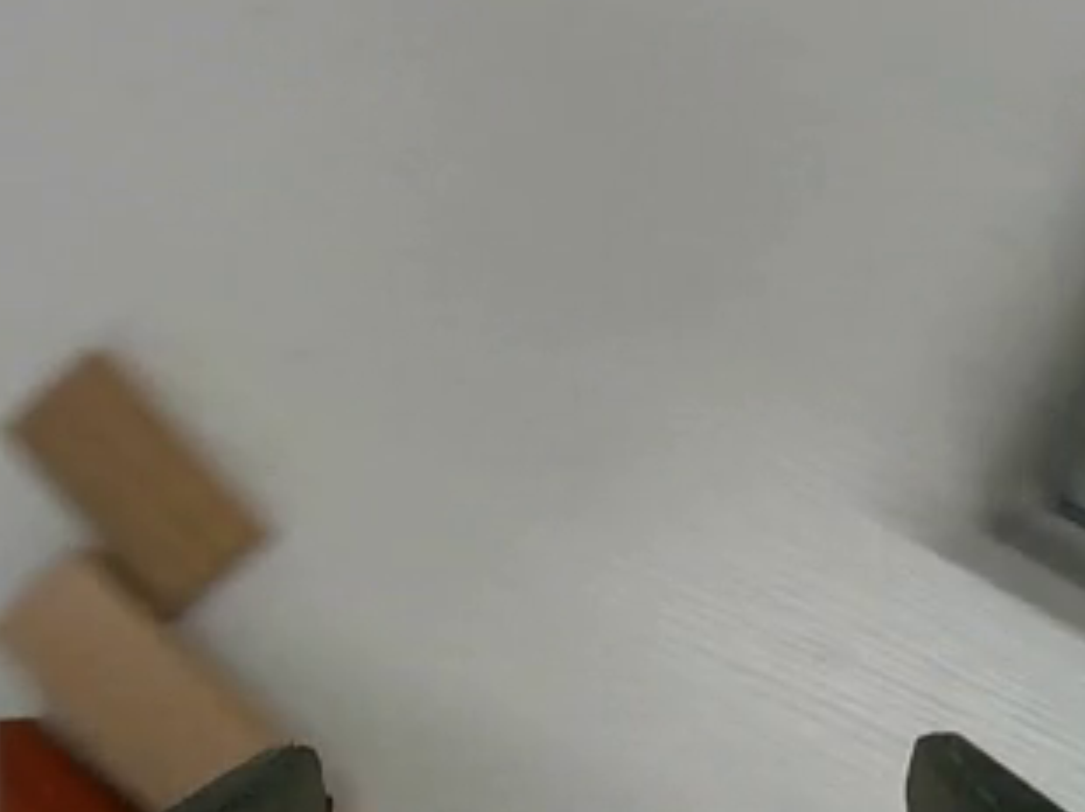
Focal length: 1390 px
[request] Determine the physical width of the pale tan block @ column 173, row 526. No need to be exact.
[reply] Best guess: 3 centimeters.
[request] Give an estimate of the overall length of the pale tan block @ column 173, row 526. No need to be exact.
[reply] I make the pale tan block @ column 173, row 526 about 6 centimeters.
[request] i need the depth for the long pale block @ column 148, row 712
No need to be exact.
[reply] The depth is 31 centimeters.
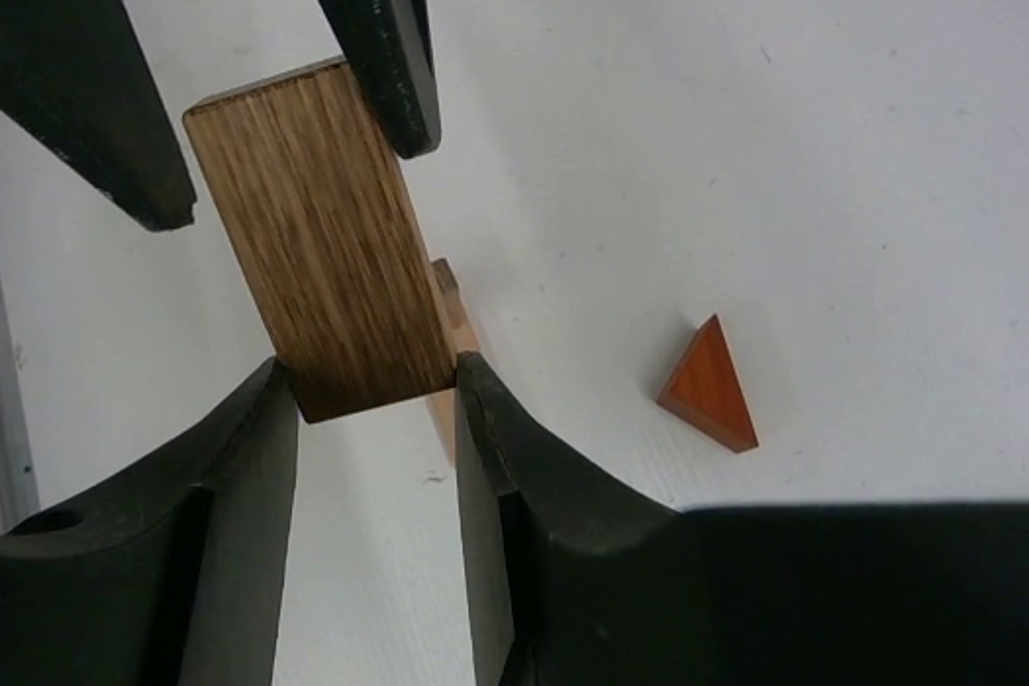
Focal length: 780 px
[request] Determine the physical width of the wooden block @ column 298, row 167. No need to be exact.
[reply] Best guess: 3 centimeters.
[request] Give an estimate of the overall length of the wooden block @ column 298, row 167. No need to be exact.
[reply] I make the wooden block @ column 298, row 167 about 6 centimeters.
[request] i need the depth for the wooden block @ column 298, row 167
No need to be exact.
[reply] The depth is 13 centimeters.
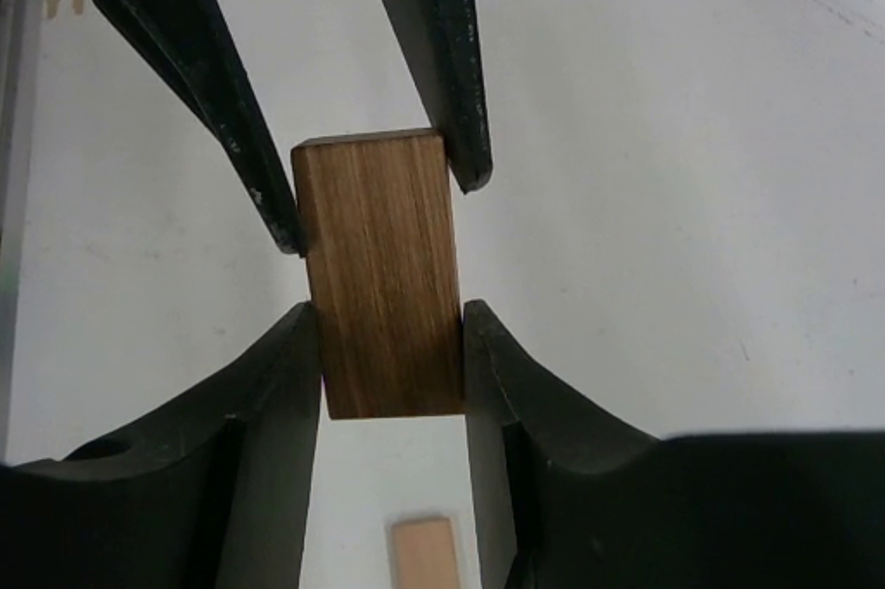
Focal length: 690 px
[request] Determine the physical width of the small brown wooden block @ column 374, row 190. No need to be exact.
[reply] Best guess: 3 centimeters.
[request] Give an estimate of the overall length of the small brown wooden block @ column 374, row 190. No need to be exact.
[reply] I make the small brown wooden block @ column 374, row 190 about 6 centimeters.
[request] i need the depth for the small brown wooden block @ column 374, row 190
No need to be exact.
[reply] The depth is 14 centimeters.
